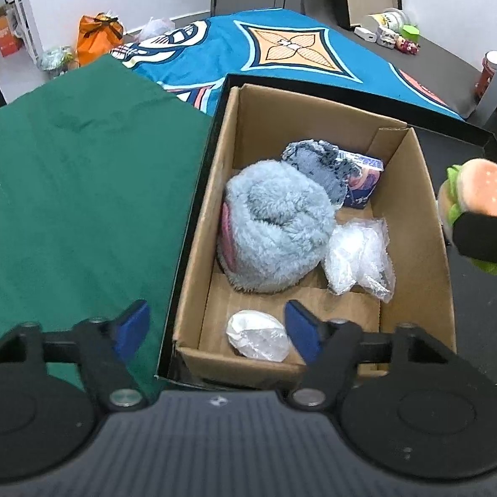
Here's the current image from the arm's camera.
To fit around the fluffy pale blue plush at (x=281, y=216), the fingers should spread 6.4 centimeters.
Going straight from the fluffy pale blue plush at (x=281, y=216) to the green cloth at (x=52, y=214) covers 21.5 centimeters.
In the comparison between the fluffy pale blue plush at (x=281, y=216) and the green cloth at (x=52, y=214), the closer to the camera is the fluffy pale blue plush.
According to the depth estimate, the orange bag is 94.5 centimeters from the camera.
